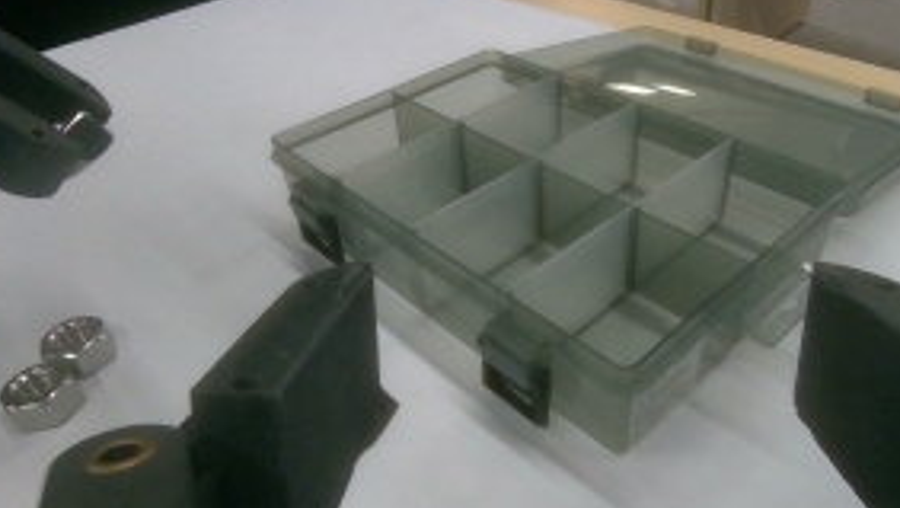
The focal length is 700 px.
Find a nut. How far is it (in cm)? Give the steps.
Location: (43, 394)
Endpoints: (18, 374), (63, 419)
Size in the image = √((63 - 18)² + (419 - 374)²) = 64 px
Actual size ≈ 2.2 cm
Depth = focal length · actual size / size in the image = 700 · 2.2 / 64 = 24.1 cm
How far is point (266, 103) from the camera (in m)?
0.41
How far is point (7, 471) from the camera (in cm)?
21.9
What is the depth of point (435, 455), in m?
0.22
